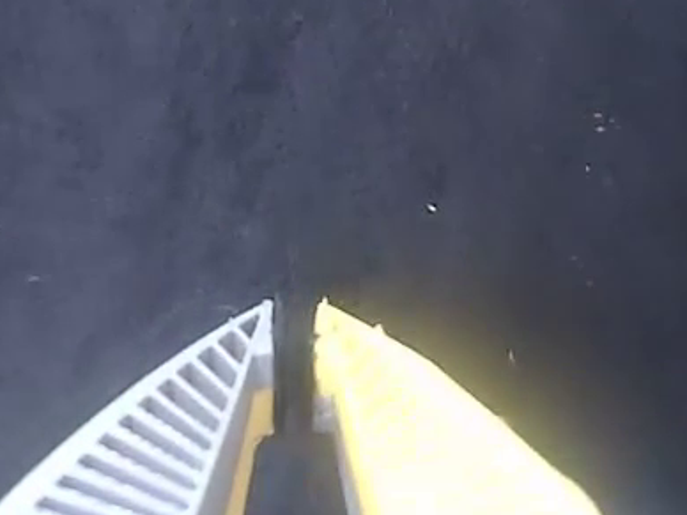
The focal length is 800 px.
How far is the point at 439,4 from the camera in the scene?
0.457ft

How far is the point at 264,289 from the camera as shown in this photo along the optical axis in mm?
138

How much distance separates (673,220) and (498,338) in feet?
0.124

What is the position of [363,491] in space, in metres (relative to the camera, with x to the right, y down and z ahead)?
(0.002, 0.026, 0.091)

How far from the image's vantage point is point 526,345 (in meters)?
0.141

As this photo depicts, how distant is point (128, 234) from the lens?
0.138m

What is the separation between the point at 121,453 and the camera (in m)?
0.095

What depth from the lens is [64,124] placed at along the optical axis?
0.140 meters

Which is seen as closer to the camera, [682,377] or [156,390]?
[156,390]

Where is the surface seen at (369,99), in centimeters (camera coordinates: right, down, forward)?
(0.4, -2.7, 13.9)

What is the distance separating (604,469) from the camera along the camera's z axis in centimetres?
14.0

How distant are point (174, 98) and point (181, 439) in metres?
0.064

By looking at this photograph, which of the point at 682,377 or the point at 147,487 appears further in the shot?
the point at 682,377

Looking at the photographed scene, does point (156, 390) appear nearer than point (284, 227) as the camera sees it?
Yes

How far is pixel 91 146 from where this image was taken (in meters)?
0.140

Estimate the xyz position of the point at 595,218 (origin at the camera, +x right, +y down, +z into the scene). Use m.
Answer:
(0.045, -0.007, 0.142)

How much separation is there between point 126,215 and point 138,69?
0.083ft

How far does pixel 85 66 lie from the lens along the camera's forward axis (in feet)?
0.459

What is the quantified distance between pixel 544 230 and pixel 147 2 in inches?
3.16

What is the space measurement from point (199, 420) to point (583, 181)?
0.080 metres
